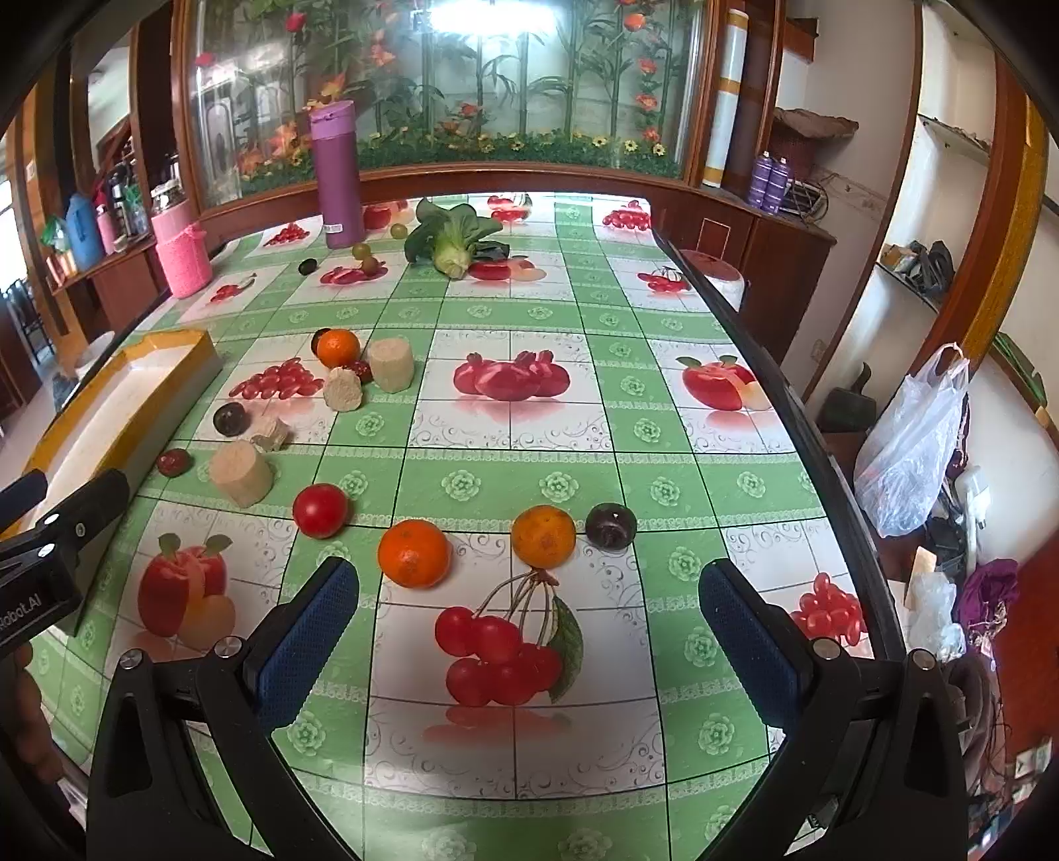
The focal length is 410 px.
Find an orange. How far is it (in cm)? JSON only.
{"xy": [414, 548], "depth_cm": 17.6}
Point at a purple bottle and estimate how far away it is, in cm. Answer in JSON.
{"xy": [332, 124], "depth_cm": 36.1}
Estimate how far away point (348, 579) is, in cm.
10.0
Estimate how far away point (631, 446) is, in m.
0.265
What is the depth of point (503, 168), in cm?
104.5
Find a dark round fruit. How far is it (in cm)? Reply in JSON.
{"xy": [608, 524], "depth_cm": 20.2}
